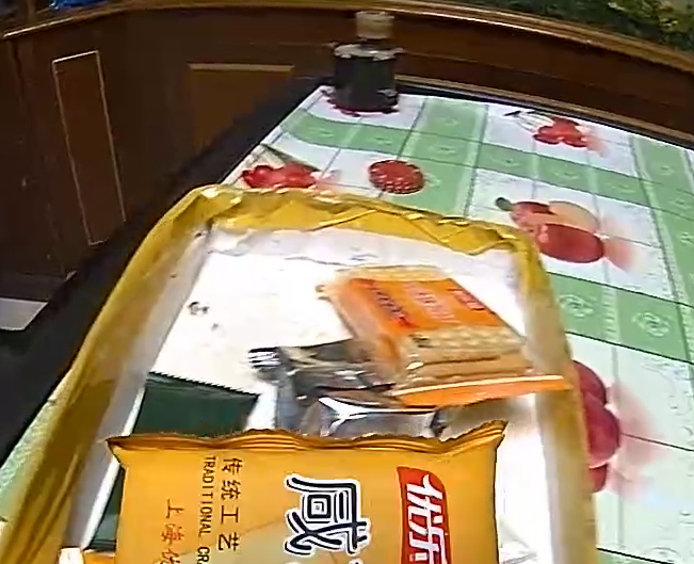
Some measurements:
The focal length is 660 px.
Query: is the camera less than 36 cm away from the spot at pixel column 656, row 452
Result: Yes
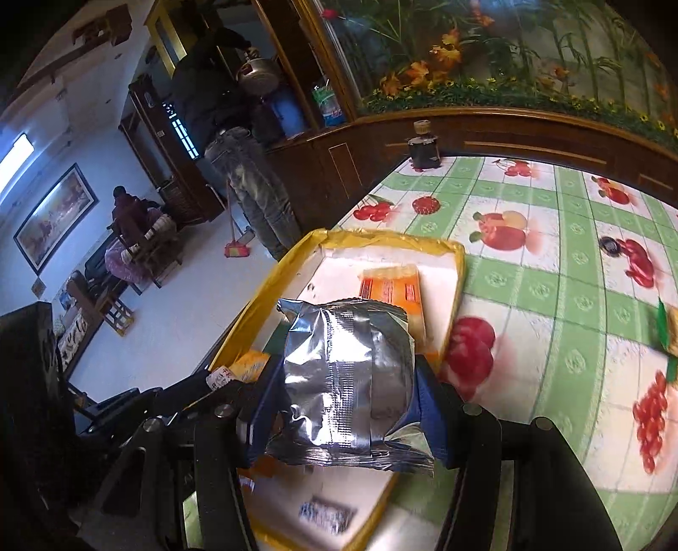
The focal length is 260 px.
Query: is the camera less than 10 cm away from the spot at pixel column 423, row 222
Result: No
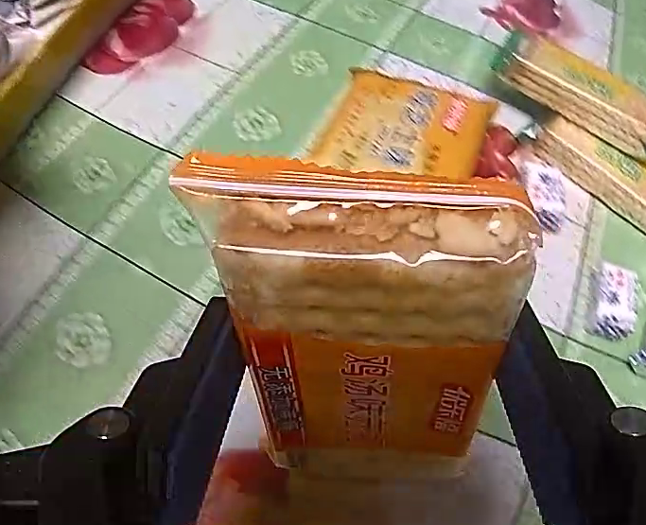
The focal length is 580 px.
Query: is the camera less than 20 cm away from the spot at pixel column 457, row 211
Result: Yes
